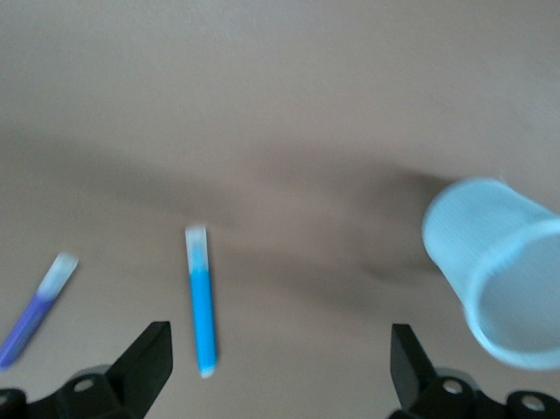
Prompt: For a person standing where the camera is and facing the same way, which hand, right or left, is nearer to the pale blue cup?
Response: right

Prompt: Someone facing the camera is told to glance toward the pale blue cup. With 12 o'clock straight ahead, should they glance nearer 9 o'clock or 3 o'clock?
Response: 9 o'clock

